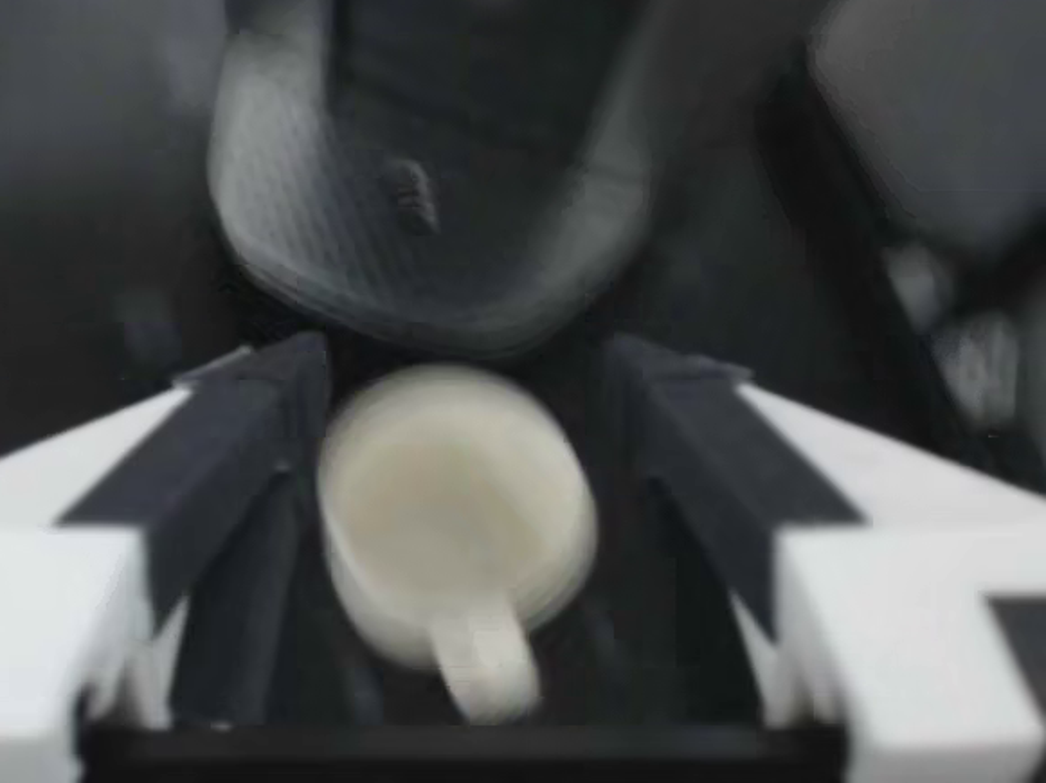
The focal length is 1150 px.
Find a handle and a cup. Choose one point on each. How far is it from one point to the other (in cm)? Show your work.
Handle: pixel (483, 656), depth ≈ 40.6 cm
Cup: pixel (459, 522), depth ≈ 42.7 cm
Gap in the image plane ≈ 4.5 cm
Depth gap = 42.7 − 40.6 = 2.1 cm
Straight-line distance = √(gap in the image plane² + depth gap²) = √(4.5² + 2.1²) = 5.0 cm
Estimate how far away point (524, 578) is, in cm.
42.0
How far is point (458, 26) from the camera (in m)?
0.425
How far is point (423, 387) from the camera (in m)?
0.453
